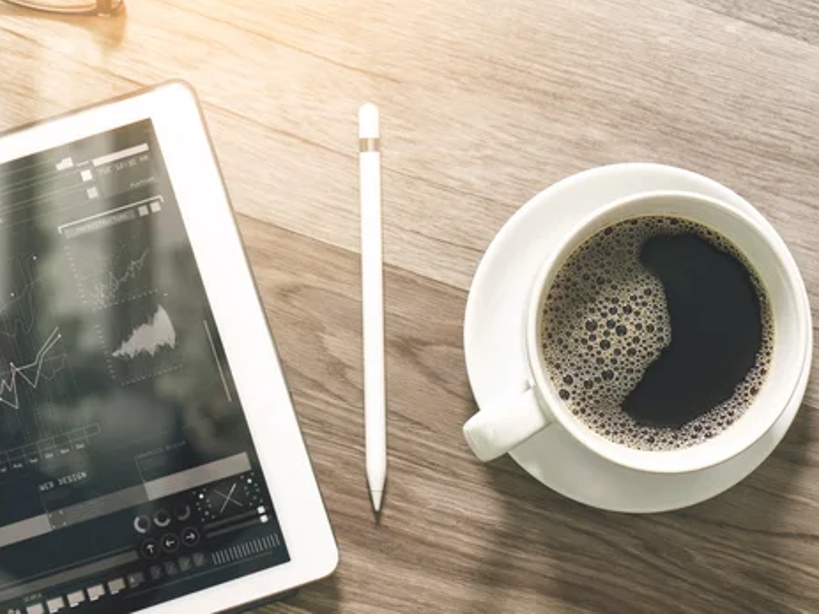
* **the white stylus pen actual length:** 17 cm.
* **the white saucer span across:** 14 cm.
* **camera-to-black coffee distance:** 65 cm.
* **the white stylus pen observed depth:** 68 cm.
